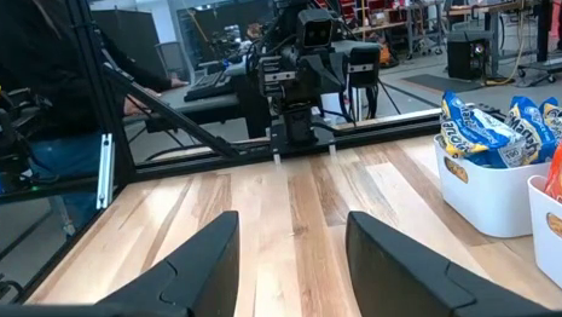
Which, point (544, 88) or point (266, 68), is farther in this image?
point (544, 88)

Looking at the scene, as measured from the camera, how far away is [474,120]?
439 millimetres

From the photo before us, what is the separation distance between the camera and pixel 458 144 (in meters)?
0.421

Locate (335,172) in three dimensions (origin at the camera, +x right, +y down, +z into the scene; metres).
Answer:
(0.085, 0.022, 0.625)

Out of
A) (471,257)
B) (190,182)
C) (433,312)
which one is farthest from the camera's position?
(190,182)

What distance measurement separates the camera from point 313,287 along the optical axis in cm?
37.5

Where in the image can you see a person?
(24, 40)

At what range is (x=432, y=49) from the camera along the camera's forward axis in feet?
14.823

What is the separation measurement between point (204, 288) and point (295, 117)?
26.44 inches

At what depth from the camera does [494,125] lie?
420mm

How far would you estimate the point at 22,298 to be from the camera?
406 millimetres

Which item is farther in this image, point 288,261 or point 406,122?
point 406,122

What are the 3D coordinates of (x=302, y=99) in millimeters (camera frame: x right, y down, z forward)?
(37, -102, 687)

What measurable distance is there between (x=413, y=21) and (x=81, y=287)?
4.710 meters

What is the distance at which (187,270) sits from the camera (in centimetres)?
6.9

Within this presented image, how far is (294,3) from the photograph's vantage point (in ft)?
1.928

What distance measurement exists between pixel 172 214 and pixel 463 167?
383 millimetres

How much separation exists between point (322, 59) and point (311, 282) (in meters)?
0.322
